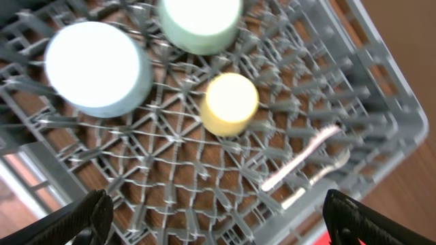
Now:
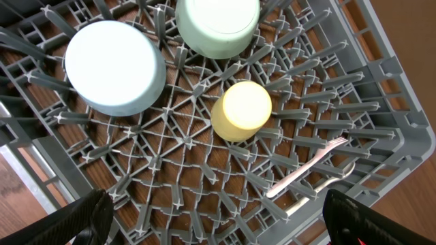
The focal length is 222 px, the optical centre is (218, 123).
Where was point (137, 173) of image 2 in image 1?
[130, 173]
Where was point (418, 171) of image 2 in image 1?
[414, 155]
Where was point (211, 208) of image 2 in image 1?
[207, 205]
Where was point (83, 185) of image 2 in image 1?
[76, 189]
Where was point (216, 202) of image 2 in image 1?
[212, 198]
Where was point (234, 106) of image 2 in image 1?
[218, 99]
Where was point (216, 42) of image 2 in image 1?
[199, 36]
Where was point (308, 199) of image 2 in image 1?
[304, 191]
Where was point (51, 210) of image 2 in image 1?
[43, 214]
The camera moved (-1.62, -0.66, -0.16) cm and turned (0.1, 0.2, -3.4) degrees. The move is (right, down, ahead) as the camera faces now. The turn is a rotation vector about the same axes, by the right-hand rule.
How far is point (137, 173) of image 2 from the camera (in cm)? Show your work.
Same point in image 1: (130, 173)
Lens distortion: small
Without the rotation = (130, 173) rotated by (-0.1, -0.2, 3.4) degrees = (126, 168)
Shift in x = 126 − 137 = -11 px
Pixels from centre = 126 − 218 = -92 px
Depth = (focal length × move right − pixels from centre × move ahead) / shift = (222 × (-1.62) − (-92) × (-0.16)) / (-11) = (-359.64 − 14.72) / (-11) = -374.36 / (-11) = 34.0 cm
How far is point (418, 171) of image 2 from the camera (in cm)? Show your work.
Same point in image 1: (414, 155)
Lens distortion: small
Without the rotation = (414, 155) rotated by (-0.1, -0.2, 3.4) degrees = (410, 167)
Shift in x = 410 − 418 = -8 px, too small to triangulate
Estimated depth ≈ 46.1 cm
